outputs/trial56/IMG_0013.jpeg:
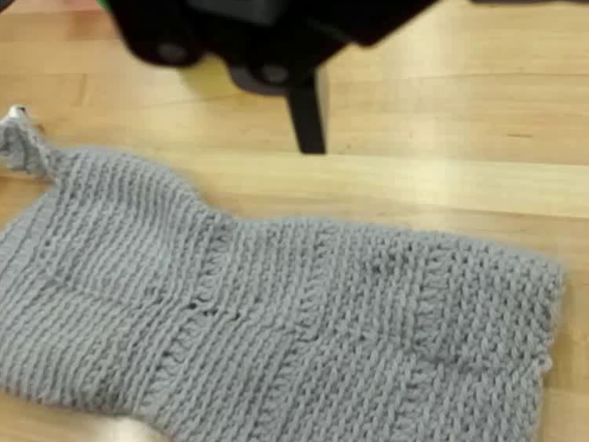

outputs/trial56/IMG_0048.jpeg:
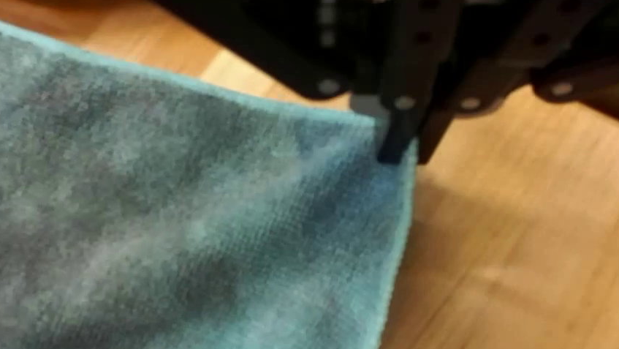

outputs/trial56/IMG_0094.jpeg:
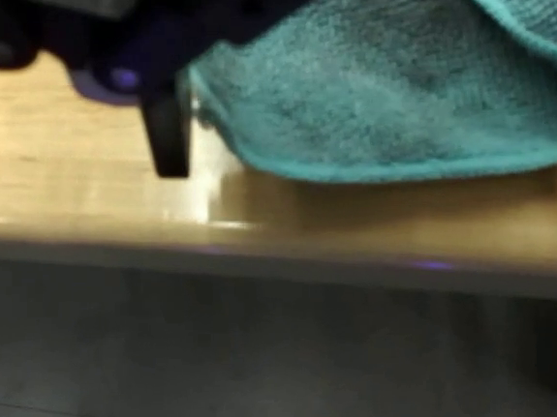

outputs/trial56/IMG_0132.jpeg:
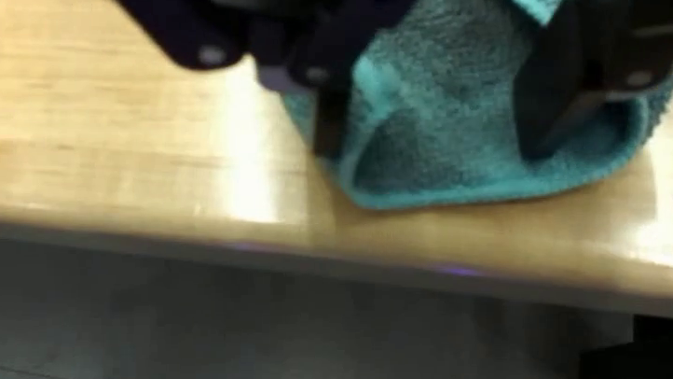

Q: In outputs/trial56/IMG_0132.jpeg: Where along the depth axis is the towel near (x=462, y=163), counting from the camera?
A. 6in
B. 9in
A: A
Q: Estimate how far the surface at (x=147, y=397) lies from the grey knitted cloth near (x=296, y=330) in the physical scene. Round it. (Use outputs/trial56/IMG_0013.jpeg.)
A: 3in
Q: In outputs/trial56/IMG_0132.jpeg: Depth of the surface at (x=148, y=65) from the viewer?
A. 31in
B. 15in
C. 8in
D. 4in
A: C
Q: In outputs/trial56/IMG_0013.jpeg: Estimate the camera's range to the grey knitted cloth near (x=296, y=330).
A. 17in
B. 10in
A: B
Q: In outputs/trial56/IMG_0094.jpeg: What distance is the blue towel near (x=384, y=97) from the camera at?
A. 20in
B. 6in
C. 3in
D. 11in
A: B
